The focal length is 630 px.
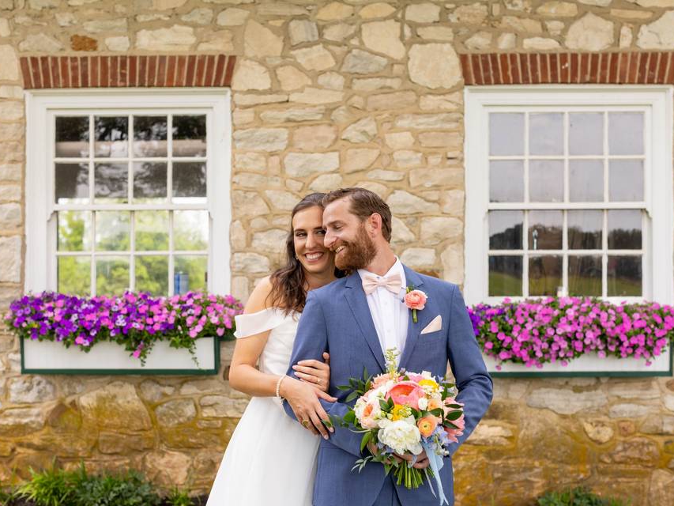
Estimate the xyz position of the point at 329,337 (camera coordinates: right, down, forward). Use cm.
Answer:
(-3, 31, 227)

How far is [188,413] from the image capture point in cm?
452

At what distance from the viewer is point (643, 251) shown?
15.1 ft

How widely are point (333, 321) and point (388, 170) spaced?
242 cm

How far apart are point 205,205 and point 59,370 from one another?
1549mm

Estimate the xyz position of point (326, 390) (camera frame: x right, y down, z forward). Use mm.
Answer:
(-37, 497, 2264)

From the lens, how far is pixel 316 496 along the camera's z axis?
7.42 ft

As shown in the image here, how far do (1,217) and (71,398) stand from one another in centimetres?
141

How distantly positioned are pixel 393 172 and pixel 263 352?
2166 millimetres

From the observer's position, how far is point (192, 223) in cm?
475

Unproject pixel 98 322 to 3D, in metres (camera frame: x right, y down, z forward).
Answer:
(-1.63, 0.48, 4.30)

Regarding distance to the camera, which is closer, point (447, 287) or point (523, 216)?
point (447, 287)

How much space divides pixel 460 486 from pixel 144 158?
3322mm

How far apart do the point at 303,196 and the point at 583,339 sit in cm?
217

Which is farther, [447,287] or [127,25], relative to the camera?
[127,25]

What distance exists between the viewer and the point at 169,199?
15.5ft

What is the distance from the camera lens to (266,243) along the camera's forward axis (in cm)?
453

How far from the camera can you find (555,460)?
4415mm

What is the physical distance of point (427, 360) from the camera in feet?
7.42

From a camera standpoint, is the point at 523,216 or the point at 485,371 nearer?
the point at 485,371

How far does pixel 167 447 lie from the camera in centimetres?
452
